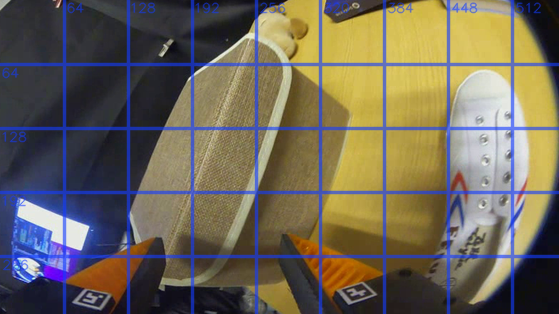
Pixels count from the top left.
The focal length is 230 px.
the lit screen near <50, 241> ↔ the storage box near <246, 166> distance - 94.7cm
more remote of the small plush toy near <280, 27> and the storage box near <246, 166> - the small plush toy
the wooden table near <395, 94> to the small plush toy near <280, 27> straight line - 34.4cm
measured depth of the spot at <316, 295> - 8.3cm
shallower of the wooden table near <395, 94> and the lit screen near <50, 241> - the wooden table
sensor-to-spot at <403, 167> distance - 23.5cm
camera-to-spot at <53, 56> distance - 57.7cm
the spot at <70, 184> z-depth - 72.9cm
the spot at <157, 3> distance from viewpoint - 69.8cm
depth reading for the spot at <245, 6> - 73.8cm
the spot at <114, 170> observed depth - 85.8cm
